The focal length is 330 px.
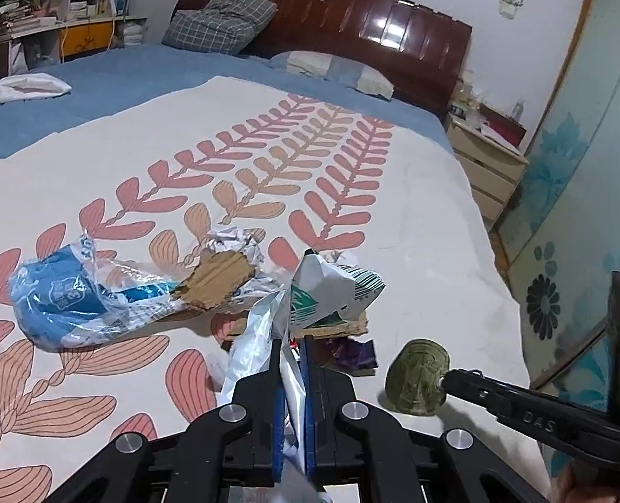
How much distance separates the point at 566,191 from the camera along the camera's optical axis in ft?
3.884

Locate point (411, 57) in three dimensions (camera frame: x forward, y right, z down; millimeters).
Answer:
(1575, 581, -1096)

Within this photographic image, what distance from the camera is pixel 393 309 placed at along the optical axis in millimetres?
338

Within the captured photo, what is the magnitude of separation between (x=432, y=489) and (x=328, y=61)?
180.9cm

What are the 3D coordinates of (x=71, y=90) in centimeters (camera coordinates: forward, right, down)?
(72.6, -71.4, -51.0)

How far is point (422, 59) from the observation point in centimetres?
156.7

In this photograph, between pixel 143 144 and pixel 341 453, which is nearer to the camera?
pixel 341 453

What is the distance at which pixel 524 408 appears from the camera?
0.126 m

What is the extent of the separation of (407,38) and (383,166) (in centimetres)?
138.6

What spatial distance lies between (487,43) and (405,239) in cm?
184.6

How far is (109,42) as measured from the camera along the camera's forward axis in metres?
1.589

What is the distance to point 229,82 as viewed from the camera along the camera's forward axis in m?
0.987

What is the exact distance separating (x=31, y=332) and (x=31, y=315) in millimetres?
14

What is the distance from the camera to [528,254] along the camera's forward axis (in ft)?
4.493

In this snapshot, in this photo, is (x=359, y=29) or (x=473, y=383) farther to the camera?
(x=359, y=29)

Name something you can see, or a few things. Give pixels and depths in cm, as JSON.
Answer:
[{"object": "headboard", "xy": [345, 21], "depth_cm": 156.2}, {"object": "pale nightstand", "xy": [485, 167], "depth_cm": 157.2}]

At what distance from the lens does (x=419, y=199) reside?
1.993 feet
